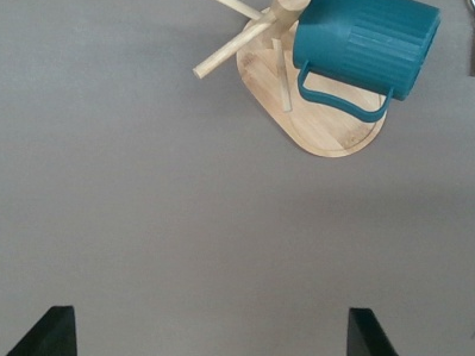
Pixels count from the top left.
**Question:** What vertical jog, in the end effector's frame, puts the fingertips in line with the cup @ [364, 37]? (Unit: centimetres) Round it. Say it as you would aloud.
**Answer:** Up fourteen centimetres

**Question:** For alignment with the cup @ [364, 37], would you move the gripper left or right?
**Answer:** Right

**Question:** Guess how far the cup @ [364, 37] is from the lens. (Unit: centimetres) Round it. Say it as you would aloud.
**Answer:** Thirty-five centimetres

